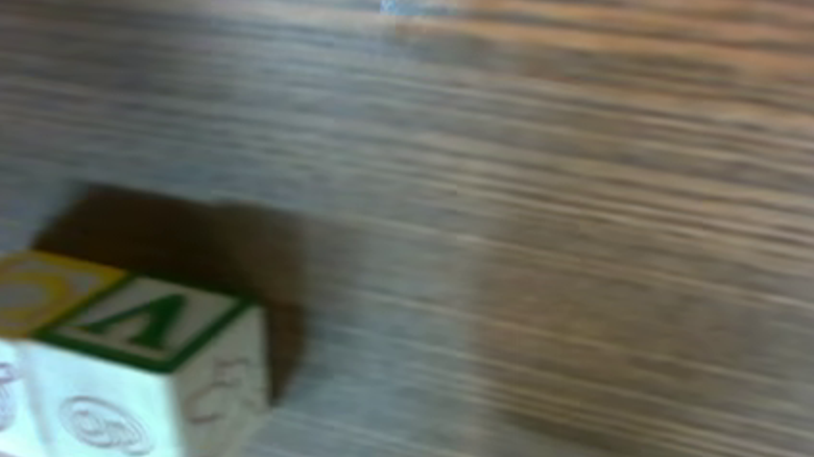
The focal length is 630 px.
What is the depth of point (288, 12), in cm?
9.8
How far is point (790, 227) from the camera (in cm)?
9.2
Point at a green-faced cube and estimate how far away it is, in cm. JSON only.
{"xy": [146, 360], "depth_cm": 10.4}
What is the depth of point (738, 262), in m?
0.097
